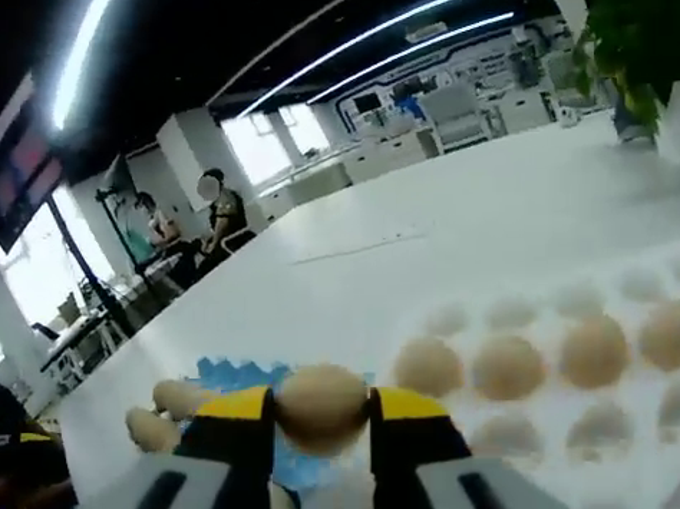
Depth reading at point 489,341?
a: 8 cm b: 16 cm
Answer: b
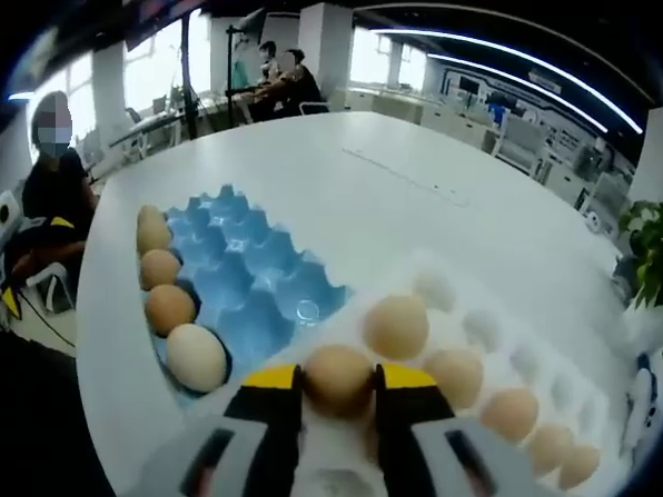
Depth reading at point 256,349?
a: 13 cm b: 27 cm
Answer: a
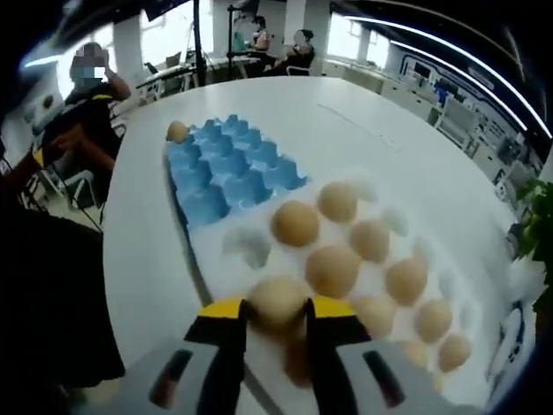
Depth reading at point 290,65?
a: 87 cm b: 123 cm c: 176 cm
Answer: c
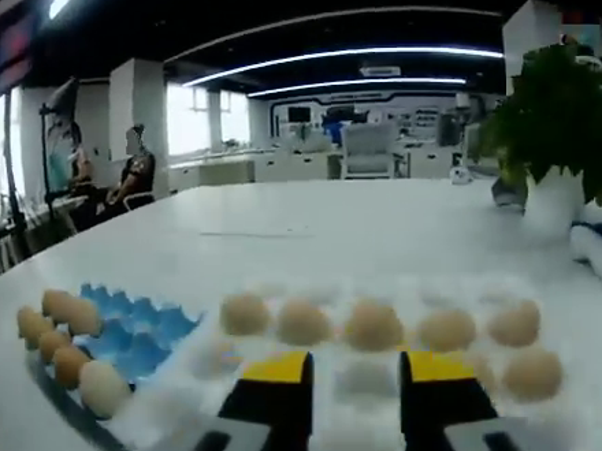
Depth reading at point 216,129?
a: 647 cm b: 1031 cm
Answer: a
